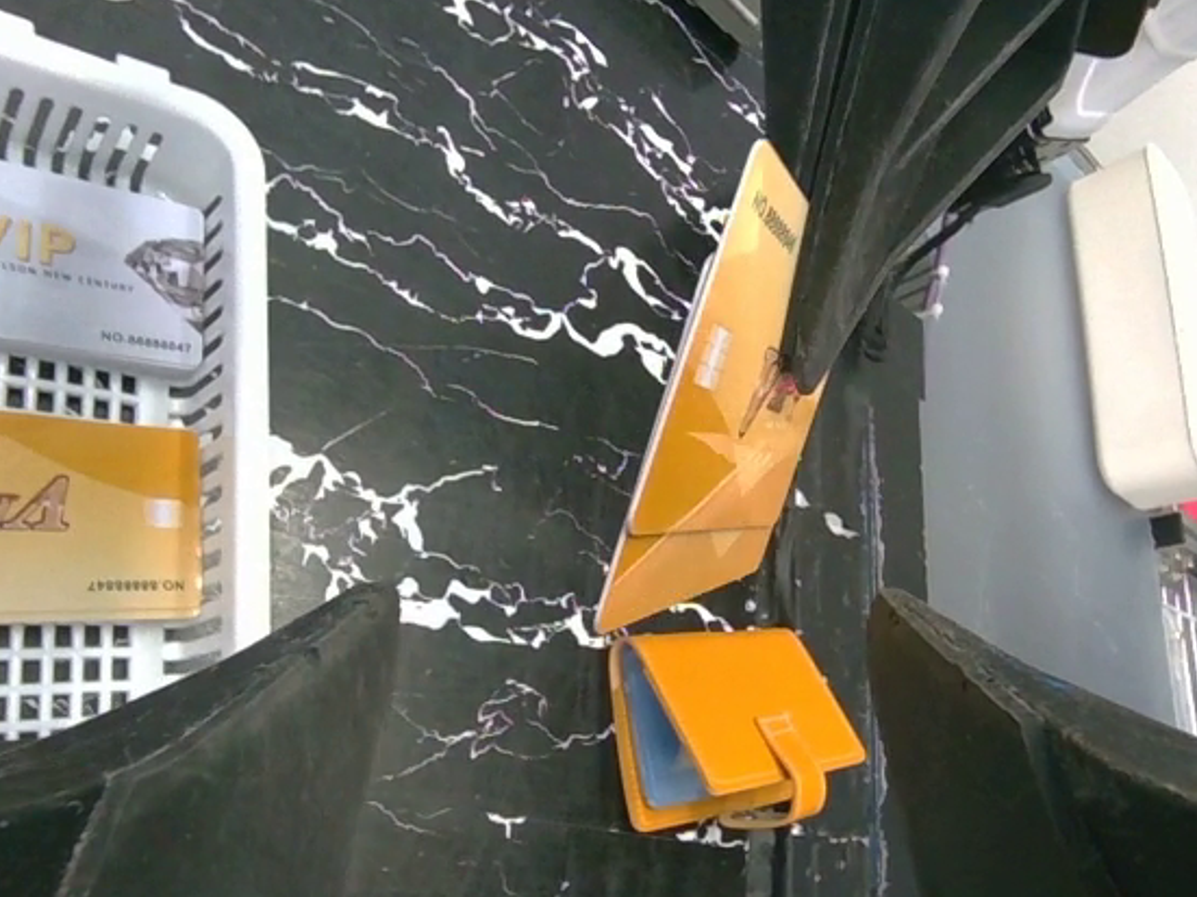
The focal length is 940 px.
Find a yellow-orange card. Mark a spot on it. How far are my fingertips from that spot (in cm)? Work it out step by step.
Where the fingertips would meet: at (625, 609), depth ≈ 14.9 cm
Yellow-orange card: at (3, 515), depth ≈ 24.5 cm
Ahead = object depth - fingertip depth = 24.5 - 14.9 = 9.6 cm
Right of the fingertips ≈ -16.6 cm
Down from the fingertips ≈ -1.3 cm
Distance = √(ahead² + right² + down²) = √(9.6² + (-16.6)² + (-1.3)²) = 19.2 cm
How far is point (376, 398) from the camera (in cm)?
34.9
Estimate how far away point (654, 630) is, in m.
0.415
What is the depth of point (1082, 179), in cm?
89.7
